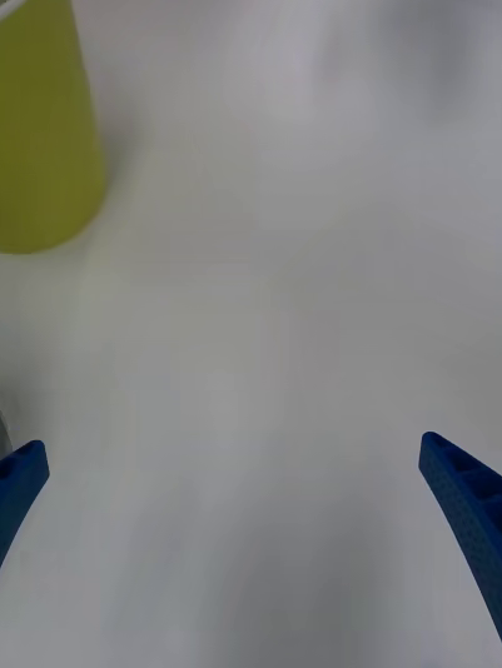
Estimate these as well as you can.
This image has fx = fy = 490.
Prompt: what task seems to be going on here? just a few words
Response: not clear, maybe reaching for something

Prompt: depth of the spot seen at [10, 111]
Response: That's 0.31 m.

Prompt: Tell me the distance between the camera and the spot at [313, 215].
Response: Around 0.47 m.

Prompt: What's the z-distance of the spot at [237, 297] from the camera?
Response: I'd say 0.44 m.

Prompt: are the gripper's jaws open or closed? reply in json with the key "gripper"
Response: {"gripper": "open"}

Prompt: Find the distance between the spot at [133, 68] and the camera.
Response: Roughly 0.53 m from the viewpoint.

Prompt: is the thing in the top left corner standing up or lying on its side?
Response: it looks like it's standing upright.

